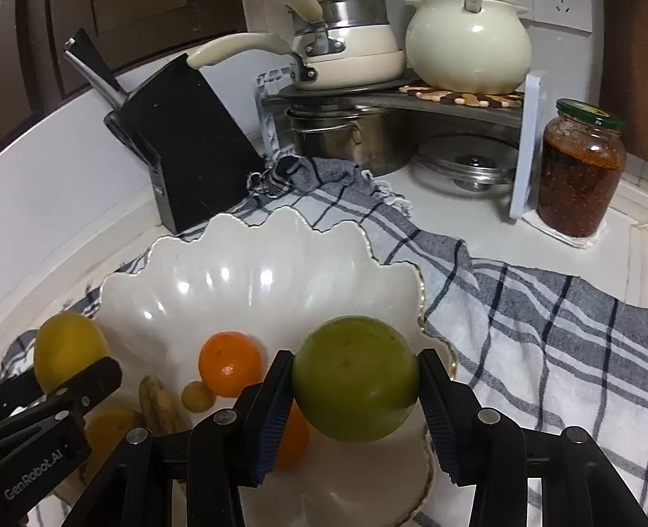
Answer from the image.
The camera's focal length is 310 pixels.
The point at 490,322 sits 213 mm from the camera.
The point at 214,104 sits 345 mm from the camera.
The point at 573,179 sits 235 mm from the camera.
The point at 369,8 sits 312 mm from the camera.
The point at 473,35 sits 236 mm from the camera.
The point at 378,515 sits 96 mm from the camera.
